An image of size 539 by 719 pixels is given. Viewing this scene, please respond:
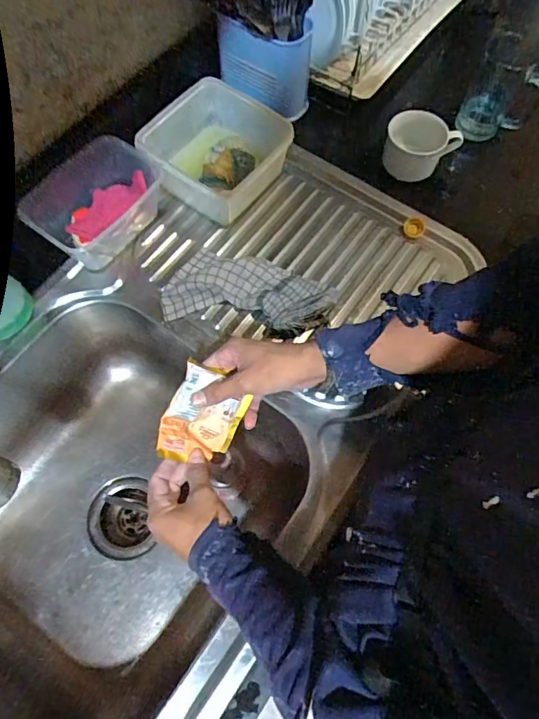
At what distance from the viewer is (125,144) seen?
2.101ft

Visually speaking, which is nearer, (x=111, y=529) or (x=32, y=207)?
(x=32, y=207)

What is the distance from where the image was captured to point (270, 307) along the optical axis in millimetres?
615

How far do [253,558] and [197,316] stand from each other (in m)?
0.325

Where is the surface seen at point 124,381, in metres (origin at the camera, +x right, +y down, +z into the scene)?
(-0.239, 0.037, 0.782)

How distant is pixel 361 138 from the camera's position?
901 mm

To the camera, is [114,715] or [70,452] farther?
[70,452]

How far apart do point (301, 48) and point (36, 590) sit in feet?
2.829

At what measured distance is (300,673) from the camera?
13.23 inches

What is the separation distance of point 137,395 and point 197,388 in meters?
0.316

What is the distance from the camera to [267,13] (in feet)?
2.051

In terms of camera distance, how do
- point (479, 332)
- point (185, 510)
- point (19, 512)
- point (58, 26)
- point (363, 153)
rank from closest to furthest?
point (479, 332), point (185, 510), point (58, 26), point (19, 512), point (363, 153)

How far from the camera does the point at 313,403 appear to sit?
593mm

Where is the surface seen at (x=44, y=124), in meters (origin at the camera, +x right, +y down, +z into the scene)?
(-0.287, -0.301, 0.605)

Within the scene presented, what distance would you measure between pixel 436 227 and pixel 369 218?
0.097 metres

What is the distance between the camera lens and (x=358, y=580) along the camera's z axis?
1.165 feet

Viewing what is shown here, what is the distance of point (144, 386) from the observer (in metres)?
0.785

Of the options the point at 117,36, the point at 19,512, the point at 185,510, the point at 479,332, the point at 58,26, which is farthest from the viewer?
the point at 19,512

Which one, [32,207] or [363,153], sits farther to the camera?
[363,153]

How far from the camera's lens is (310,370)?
479 mm

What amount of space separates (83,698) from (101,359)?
46.0cm

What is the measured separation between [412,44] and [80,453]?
89.6cm

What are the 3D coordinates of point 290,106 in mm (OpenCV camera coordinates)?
(35, -420, 786)
